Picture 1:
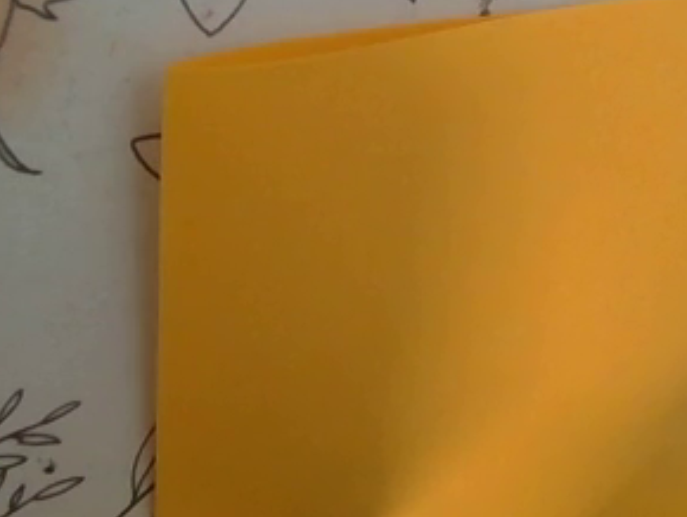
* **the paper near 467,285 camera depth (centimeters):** 9
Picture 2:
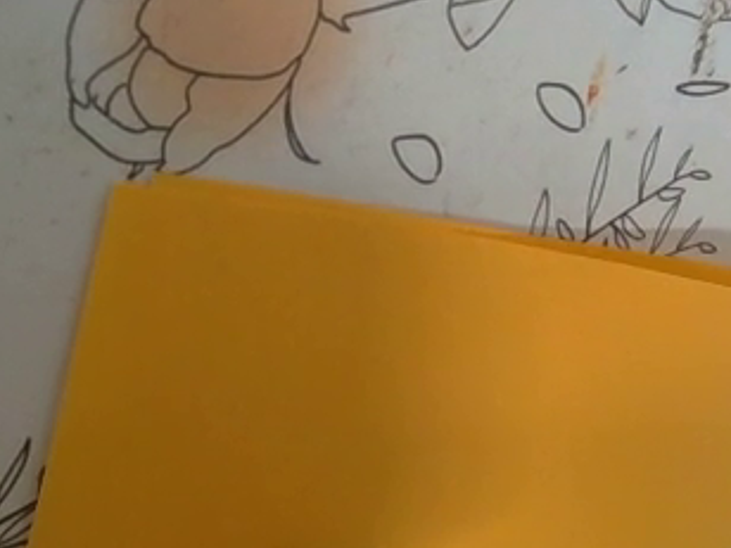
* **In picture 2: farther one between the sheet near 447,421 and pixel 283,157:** sheet near 447,421
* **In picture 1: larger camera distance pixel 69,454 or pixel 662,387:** pixel 662,387
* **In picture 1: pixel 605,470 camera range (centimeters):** 13
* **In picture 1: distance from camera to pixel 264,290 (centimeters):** 8
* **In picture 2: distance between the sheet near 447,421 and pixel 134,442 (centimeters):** 3
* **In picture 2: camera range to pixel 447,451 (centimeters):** 9
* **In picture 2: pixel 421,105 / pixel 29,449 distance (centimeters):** 4
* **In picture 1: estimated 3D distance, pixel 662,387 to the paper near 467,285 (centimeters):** 5
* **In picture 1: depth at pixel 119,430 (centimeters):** 7
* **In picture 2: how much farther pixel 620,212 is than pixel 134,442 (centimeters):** 2
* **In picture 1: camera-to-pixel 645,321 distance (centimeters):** 12
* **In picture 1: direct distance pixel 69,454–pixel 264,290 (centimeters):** 2
